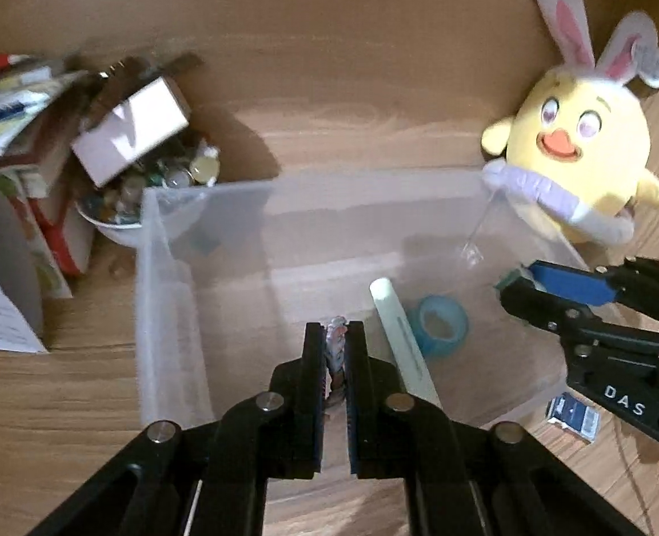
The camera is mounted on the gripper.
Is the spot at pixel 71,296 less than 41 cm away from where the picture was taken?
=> yes
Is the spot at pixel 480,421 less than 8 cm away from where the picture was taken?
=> no
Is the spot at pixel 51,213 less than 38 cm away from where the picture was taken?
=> yes
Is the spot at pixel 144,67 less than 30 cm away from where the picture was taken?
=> yes
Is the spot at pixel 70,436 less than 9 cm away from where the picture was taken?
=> no
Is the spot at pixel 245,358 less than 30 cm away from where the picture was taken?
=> yes
